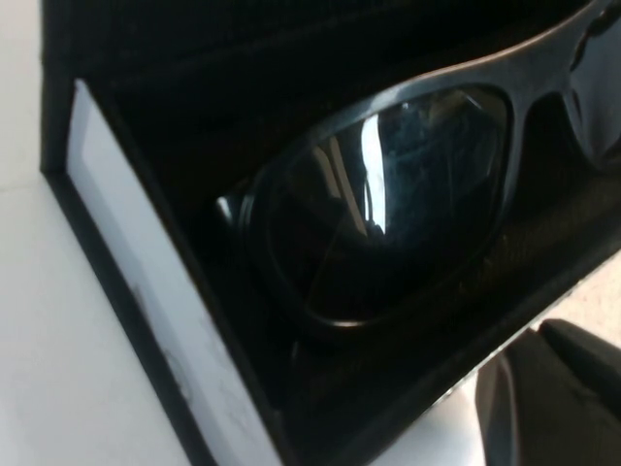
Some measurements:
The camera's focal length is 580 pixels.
the spot at (541, 368) depth from viewpoint (mm) ... 90
the spot at (544, 349) distance from lens (mm) ... 97
sensor-to-spot at (595, 382) distance (mm) ... 87
the spot at (76, 422) z distance from camera (mm) ... 106
the spot at (541, 368)–the spot at (554, 342) distance (mm) ... 12
the spot at (554, 342) z-depth (mm) ... 100
the spot at (469, 409) depth value (mm) ... 134
